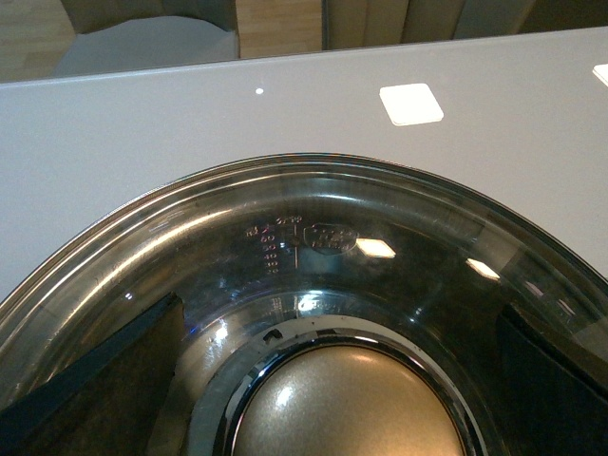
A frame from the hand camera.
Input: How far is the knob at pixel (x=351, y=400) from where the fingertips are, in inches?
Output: roughly 1.1 in
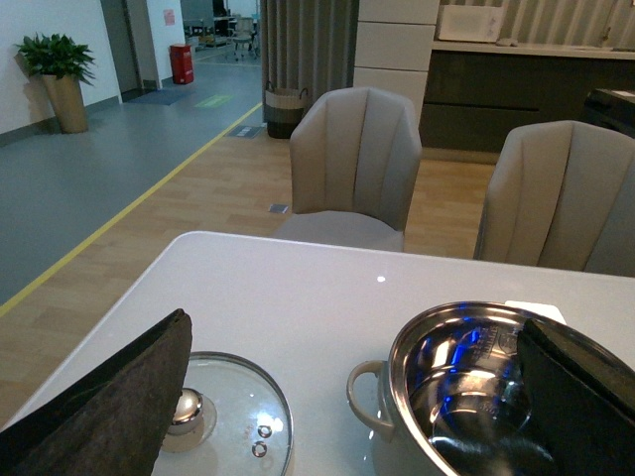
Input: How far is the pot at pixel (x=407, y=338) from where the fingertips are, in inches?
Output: roughly 12.7 in
